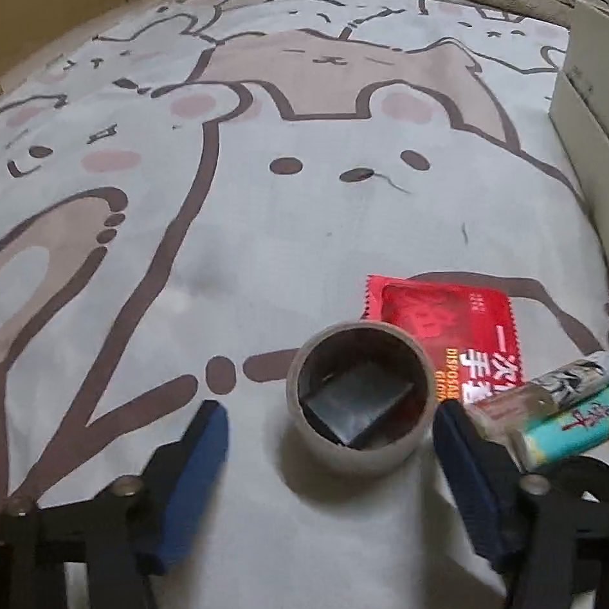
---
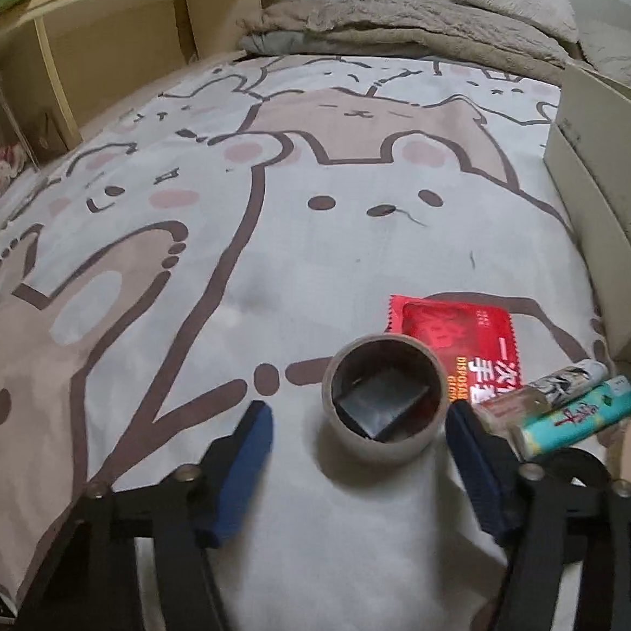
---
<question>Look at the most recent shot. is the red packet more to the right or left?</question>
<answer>Right</answer>
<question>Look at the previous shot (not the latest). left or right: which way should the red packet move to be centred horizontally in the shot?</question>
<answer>Left</answer>
